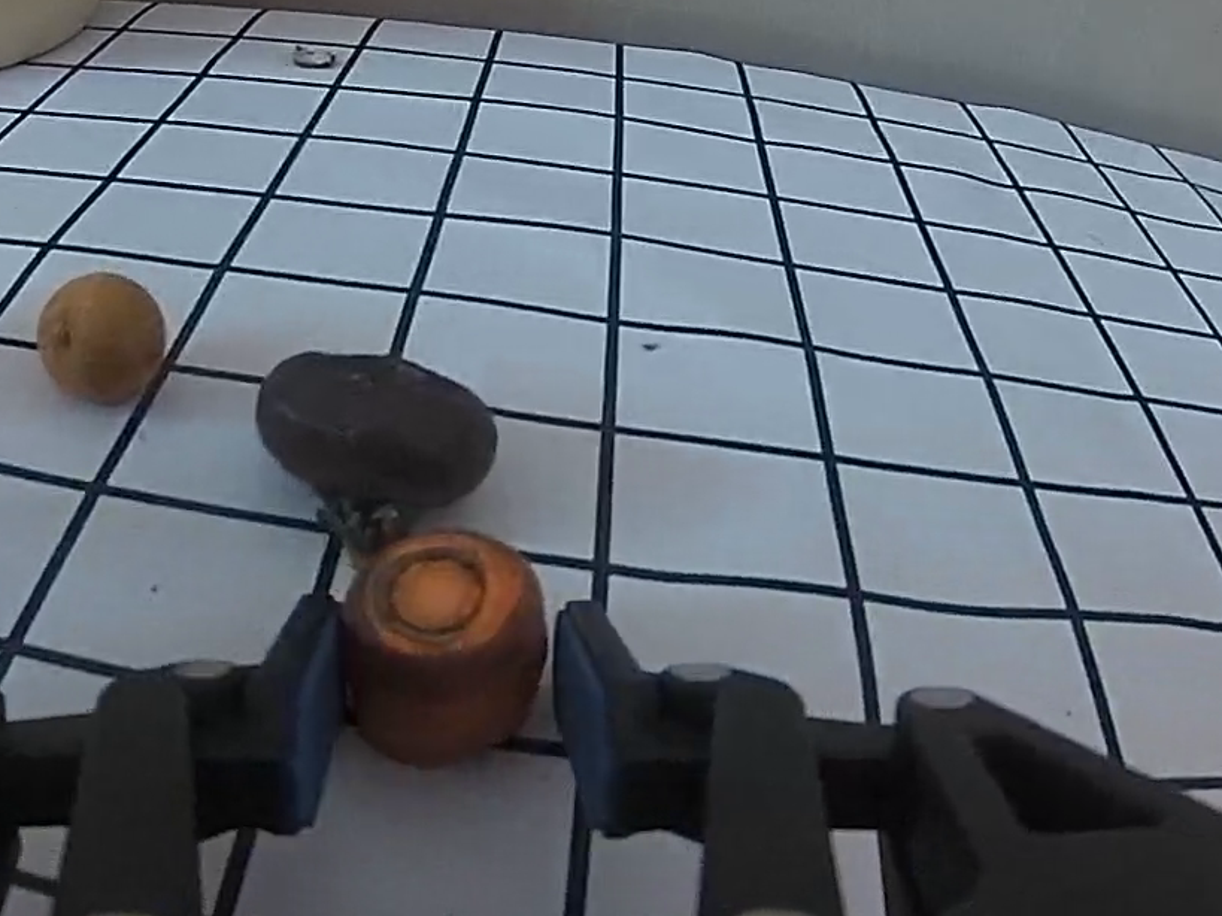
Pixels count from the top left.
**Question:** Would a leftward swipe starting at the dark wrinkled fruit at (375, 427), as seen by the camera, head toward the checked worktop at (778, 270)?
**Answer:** no

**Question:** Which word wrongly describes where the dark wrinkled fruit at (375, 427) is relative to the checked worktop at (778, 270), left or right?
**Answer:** right

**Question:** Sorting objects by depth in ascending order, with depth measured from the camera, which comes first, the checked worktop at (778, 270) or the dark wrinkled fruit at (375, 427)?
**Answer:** the dark wrinkled fruit

